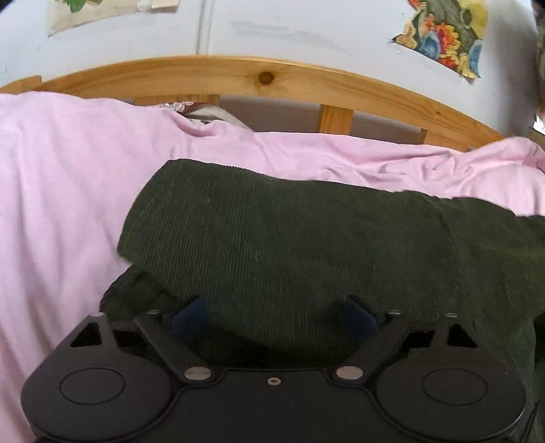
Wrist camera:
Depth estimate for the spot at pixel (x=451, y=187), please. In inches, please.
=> The spot at pixel (x=451, y=187) sits about 12.9 inches away.
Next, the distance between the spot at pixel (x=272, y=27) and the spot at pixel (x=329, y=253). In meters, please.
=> roughly 0.359 meters
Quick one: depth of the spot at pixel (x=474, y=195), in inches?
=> 12.4 inches from the camera.
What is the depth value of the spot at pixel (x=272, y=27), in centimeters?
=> Approximately 32.1 centimeters.
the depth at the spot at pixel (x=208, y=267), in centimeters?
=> Roughly 16.4 centimeters from the viewpoint.
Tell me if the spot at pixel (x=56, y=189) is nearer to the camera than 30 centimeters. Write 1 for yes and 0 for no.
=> 1
